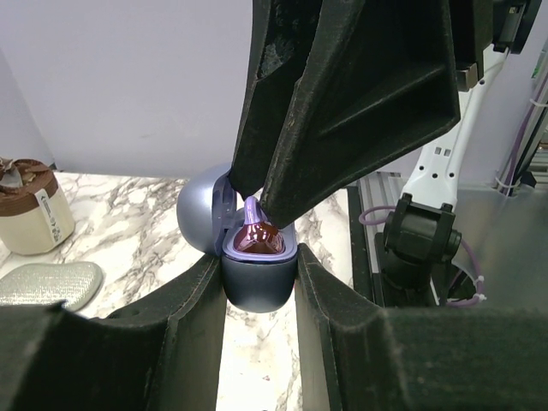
**Question:** Range to point (338,208)?
**Answer:** 657 millimetres

**Question:** Could you estimate how far point (514,25) is from the camera?
**Answer:** 349 millimetres

**Question:** In terms of distance from the camera, does point (59,276) exceed point (125,99)? Yes or no?
**Answer:** No

**Question:** Quick check: how far is point (514,25) from point (338,208)?
**Answer:** 385 millimetres

**Question:** From this vantage point, how far off is point (15,288)?
**Answer:** 480 millimetres

